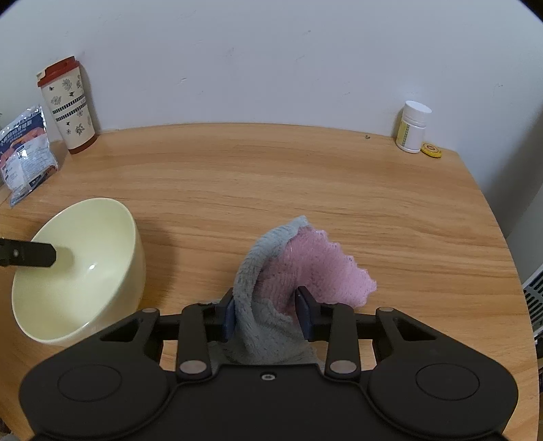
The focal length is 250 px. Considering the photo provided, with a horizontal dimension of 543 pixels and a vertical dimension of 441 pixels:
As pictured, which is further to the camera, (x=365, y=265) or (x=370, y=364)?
(x=365, y=265)

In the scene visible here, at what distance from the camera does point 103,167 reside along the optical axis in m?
0.320

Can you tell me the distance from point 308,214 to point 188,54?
294 mm

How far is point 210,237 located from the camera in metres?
0.222

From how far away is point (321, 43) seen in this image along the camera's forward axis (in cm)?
26.6

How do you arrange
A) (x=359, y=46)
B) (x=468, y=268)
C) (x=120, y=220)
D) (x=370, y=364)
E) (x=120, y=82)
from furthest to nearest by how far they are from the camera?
(x=120, y=82) → (x=359, y=46) → (x=468, y=268) → (x=120, y=220) → (x=370, y=364)

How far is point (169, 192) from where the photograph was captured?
26.8cm

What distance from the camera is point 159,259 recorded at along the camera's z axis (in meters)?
0.206

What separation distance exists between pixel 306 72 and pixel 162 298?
1.048 feet

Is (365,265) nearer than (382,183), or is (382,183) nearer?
(365,265)

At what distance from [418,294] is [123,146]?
0.447m

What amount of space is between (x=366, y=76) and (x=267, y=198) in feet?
0.724

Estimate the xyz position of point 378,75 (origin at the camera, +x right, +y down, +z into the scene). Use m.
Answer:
(0.144, -0.197, 0.279)

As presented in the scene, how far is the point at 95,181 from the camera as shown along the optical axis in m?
0.297

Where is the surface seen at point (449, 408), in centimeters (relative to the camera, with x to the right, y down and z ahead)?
(3.9, 4.0, 3.3)

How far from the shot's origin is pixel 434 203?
243mm

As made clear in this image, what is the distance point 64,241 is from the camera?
0.507 feet

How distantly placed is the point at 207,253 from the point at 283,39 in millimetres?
282

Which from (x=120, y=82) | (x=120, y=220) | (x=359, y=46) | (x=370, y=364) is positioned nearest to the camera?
(x=370, y=364)

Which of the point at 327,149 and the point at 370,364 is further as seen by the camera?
the point at 327,149

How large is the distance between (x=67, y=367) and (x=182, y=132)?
0.381 m

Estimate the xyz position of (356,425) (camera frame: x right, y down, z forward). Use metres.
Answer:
(0.018, 0.041, 0.036)

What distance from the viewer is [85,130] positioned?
1.173 feet
